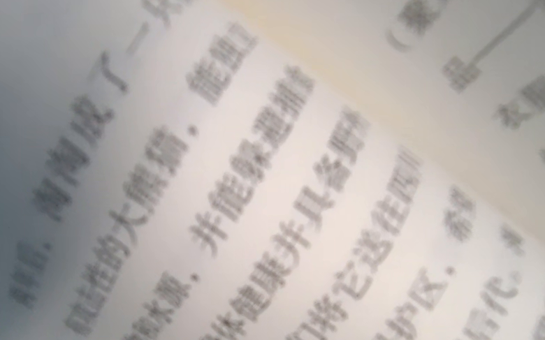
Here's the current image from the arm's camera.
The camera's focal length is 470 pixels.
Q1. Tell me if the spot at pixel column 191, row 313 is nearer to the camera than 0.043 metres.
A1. nope

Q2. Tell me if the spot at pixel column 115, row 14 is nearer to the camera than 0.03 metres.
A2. nope

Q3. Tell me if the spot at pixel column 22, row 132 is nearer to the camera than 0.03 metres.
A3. nope

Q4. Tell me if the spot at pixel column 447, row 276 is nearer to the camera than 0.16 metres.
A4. yep

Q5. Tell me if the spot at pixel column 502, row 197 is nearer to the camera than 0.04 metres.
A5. nope

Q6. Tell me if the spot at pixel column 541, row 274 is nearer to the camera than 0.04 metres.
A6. nope

